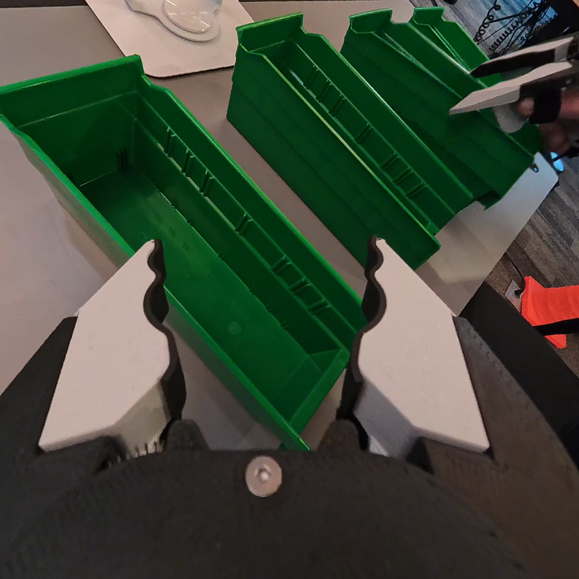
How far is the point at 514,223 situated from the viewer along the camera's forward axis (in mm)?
572

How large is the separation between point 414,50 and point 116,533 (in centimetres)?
56.9

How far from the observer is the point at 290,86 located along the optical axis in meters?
0.27

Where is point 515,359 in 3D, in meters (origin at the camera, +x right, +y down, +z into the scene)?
(0.313, 0.094, 0.461)

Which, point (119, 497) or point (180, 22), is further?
point (180, 22)

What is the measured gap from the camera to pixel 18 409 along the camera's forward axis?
6.0cm

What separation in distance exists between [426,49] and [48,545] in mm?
569

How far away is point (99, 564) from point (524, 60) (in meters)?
0.53

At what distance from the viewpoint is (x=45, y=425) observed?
58 mm

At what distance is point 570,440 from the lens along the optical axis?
1.421ft

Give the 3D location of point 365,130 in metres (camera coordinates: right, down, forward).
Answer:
(0.087, -0.191, 0.350)

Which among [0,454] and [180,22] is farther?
[180,22]

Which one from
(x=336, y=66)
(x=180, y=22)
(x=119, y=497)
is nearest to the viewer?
(x=119, y=497)

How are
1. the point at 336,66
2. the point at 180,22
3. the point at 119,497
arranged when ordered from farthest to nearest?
the point at 180,22 → the point at 336,66 → the point at 119,497

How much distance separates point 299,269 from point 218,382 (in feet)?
0.40

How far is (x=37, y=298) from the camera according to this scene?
21.7cm

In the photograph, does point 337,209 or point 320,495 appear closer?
point 320,495

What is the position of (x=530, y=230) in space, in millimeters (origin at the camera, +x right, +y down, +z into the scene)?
(1547, -405, 2075)

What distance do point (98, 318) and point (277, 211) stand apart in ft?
0.51

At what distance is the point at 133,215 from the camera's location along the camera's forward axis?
0.27 metres

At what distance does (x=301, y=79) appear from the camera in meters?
0.35

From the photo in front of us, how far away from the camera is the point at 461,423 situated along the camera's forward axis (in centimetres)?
6.6

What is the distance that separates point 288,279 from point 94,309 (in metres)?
0.17
